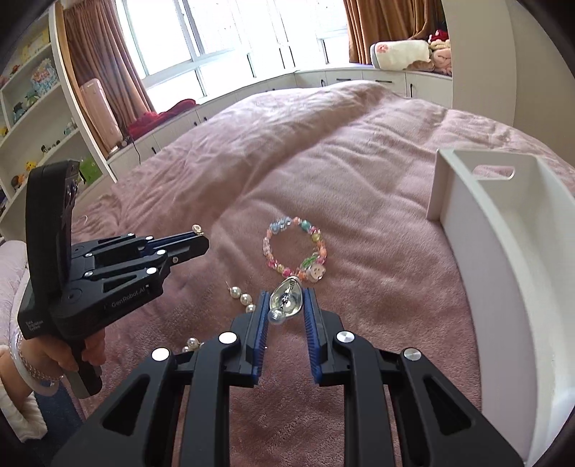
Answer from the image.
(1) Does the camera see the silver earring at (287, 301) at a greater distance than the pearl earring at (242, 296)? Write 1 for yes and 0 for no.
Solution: 0
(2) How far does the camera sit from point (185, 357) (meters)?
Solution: 0.07 meters.
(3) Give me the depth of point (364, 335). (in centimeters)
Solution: About 17 centimeters.
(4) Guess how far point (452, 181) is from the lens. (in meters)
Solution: Looks like 0.17 meters.
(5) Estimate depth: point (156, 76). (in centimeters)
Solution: The depth is 131 centimeters.
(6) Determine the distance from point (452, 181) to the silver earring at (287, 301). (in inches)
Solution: It's about 8 inches.
